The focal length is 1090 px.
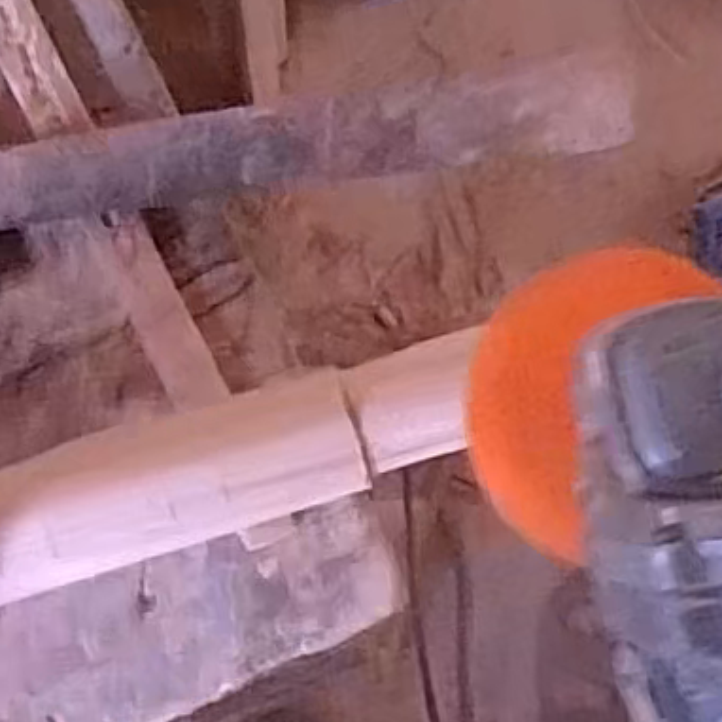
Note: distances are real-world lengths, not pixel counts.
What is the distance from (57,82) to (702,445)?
277 millimetres

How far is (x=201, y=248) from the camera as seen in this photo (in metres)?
0.427

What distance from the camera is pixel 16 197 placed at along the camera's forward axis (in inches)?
15.44

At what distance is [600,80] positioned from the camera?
1.273 ft

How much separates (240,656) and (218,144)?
0.196 m

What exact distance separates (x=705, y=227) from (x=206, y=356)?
2.614 feet

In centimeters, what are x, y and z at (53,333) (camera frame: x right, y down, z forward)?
(-12.3, -1.1, 42.8)

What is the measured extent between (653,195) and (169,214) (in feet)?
2.743

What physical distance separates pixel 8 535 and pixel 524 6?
941 mm

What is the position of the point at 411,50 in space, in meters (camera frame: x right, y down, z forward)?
(0.051, -0.323, 1.144)

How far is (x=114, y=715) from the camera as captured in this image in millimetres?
421

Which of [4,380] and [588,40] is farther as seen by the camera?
[588,40]

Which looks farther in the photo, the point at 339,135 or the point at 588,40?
the point at 588,40

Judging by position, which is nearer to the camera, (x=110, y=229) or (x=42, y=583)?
(x=42, y=583)

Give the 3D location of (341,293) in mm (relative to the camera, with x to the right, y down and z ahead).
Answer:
(-21, -68, 1110)

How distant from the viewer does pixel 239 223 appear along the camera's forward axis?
108.8cm

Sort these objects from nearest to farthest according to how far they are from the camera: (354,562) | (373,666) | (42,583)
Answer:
1. (42,583)
2. (354,562)
3. (373,666)

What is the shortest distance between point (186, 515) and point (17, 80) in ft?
0.626

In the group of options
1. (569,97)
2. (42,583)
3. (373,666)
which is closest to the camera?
(42,583)

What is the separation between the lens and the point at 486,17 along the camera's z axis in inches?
44.89

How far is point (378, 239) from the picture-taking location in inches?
43.92

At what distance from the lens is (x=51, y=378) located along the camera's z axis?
422 millimetres

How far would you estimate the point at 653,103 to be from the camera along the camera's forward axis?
1152 mm
